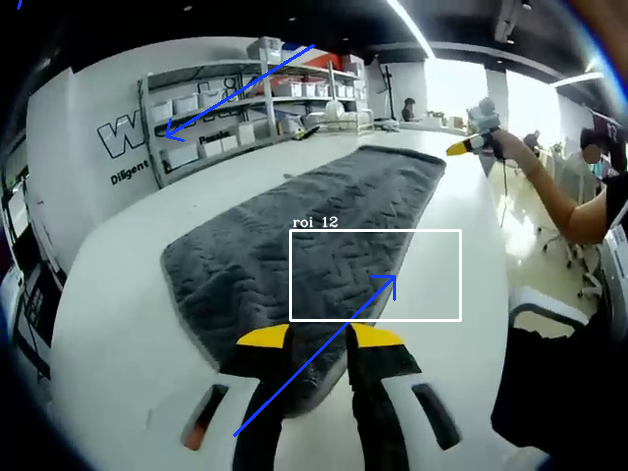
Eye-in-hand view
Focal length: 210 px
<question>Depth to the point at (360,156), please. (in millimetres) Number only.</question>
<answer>598</answer>
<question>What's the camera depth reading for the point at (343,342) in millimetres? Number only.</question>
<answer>134</answer>
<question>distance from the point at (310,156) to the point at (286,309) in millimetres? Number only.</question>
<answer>657</answer>
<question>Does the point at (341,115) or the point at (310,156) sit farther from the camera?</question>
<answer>point at (341,115)</answer>
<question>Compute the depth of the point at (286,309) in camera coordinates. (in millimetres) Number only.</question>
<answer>165</answer>
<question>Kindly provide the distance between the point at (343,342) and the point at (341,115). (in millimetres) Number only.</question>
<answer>1407</answer>
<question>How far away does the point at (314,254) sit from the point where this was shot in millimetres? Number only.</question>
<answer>223</answer>
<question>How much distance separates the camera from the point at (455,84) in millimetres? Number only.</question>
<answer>3656</answer>
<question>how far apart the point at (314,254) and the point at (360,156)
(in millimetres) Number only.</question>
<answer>477</answer>
